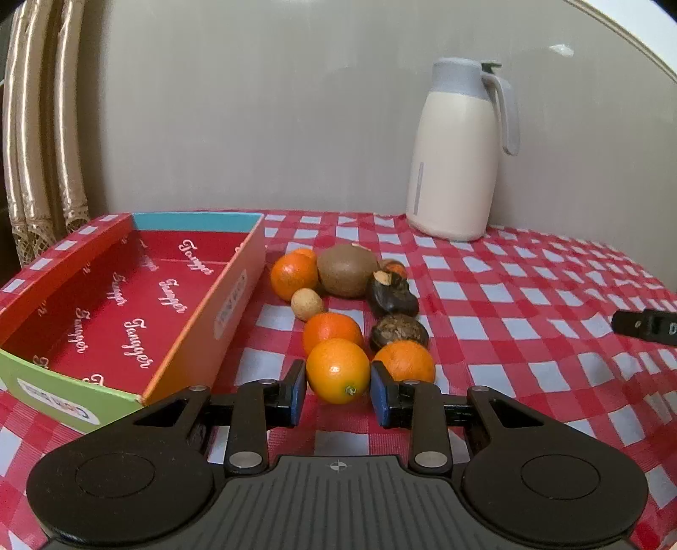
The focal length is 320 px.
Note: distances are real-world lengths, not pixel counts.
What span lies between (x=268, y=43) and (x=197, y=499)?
0.579m

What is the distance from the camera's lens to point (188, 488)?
0.157 feet

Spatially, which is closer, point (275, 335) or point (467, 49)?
point (275, 335)

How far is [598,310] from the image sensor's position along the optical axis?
0.276 meters

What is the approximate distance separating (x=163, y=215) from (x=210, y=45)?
1.170 feet

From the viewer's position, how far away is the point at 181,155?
0.497m

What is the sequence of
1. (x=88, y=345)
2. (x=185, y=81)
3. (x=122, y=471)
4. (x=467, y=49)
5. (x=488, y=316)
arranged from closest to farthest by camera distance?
(x=122, y=471), (x=88, y=345), (x=488, y=316), (x=467, y=49), (x=185, y=81)

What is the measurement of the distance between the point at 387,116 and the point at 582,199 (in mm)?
444

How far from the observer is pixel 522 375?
205 mm

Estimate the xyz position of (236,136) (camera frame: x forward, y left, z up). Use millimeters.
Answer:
(483, 176, 270)

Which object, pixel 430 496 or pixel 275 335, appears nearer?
pixel 430 496

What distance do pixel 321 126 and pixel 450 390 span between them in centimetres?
45.2

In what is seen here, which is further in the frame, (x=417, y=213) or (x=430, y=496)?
(x=417, y=213)

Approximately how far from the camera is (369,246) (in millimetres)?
395

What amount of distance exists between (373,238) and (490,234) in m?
0.215

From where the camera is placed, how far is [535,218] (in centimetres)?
53.0

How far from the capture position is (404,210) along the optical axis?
0.543 m

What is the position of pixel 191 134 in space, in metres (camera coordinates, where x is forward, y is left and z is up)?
(0.478, 0.264, 0.284)

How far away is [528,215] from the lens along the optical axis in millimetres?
529

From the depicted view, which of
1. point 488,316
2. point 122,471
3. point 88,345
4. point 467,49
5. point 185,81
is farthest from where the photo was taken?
point 185,81

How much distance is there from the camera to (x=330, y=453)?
0.154m

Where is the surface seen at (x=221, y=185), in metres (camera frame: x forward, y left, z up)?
(0.527, 0.211, 0.193)

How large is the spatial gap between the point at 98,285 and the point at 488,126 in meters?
0.502
